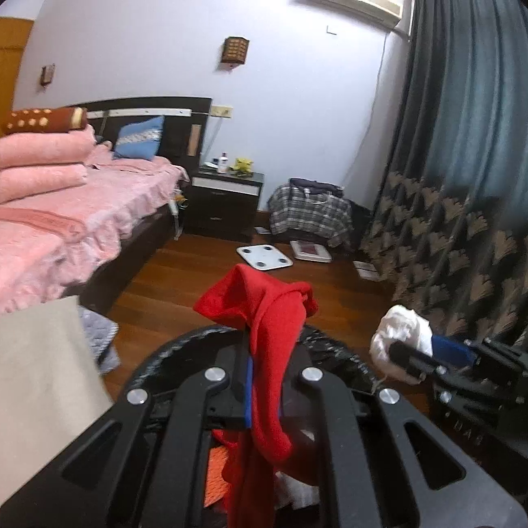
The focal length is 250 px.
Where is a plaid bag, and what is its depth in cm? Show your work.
Pixel: (322, 215)
Edge pixels: (268, 206), (351, 224)
Apparent span = √((351 - 268)² + (224 - 206)²) = 85 px
Physical span ≈ 66.2 cm
Distance = focal length · physical span / apparent span = 250 · 66.2 / 85 = 194.7 cm
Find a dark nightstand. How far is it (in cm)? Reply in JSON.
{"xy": [223, 202], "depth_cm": 168.2}
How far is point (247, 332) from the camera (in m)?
0.107
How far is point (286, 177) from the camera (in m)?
1.944
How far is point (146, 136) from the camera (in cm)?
153.6
